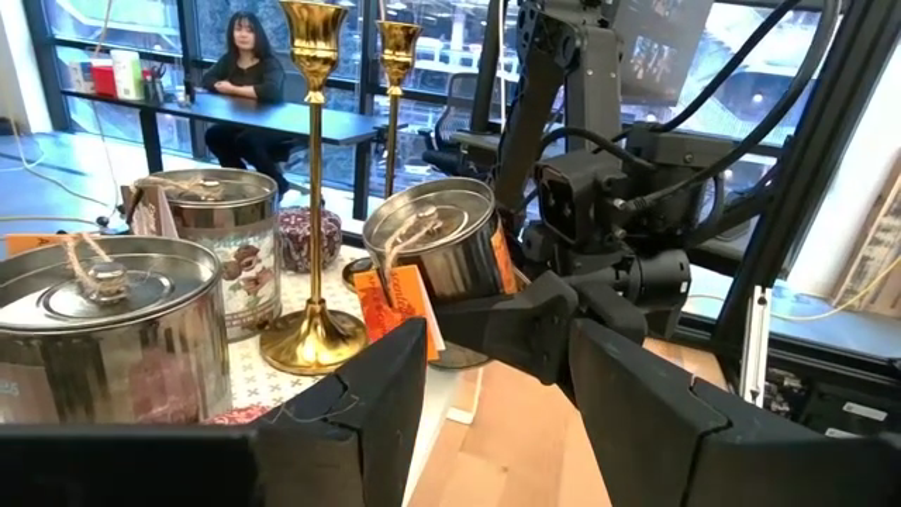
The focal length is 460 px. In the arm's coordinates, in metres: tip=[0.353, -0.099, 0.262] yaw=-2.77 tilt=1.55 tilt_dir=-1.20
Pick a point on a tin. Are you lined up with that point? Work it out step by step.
Tin: pixel (438, 245)
Going straight down, the gripper lands: below the image
Gap right in the image ≈ -0.016 m
Gap up in the image ≈ 0.127 m
Image right, in the arm's axes = (cos(yaw), sin(yaw)) = (cos(-2.77), sin(-2.77)) = (-0.932, -0.363)
Image up, in the arm's axes = (-sin(yaw), cos(yaw)) = (0.363, -0.932)
Move = gap right × image right + gap up × image up = -0.016 × (-0.932, -0.363) + 0.127 × (0.363, -0.932) = (0.061, -0.113) m
New position = tip + move = (0.353, -0.099) + (0.061, -0.113) = (0.414, -0.212) m
Distance to move = √(0.061² + (-0.113)²) = 0.128 m
Lined up (within 0.02 m)? 0.128 ≥ 0.02, so no
